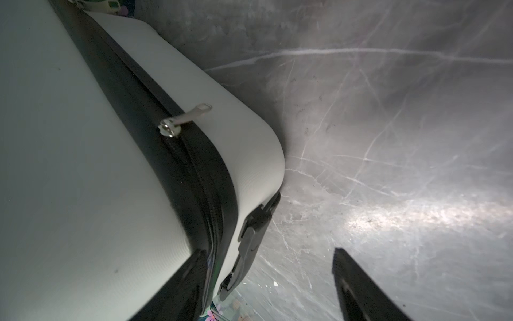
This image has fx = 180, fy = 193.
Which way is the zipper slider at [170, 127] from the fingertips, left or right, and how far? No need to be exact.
Maybe 6 cm to the left.
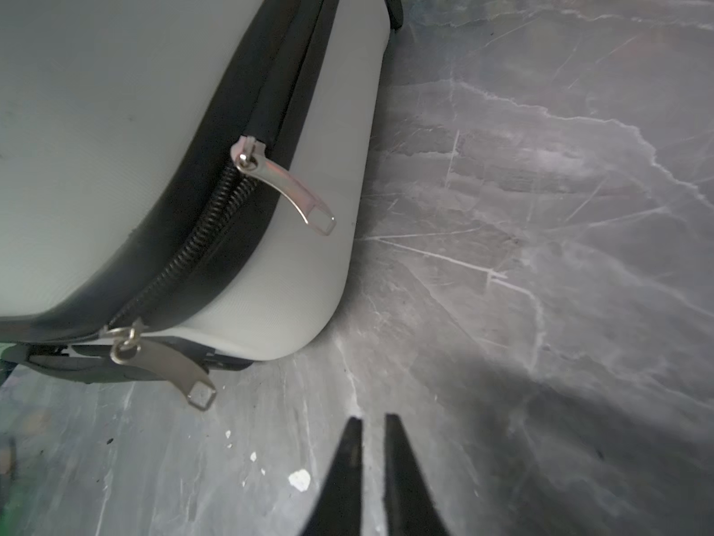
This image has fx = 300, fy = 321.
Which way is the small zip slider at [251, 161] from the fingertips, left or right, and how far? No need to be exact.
Maybe 4 cm to the left.
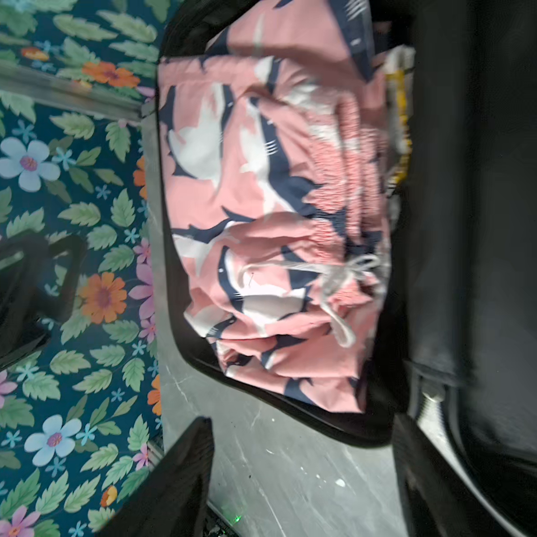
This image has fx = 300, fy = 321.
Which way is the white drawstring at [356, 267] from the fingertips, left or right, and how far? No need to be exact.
Maybe 5 cm to the right.
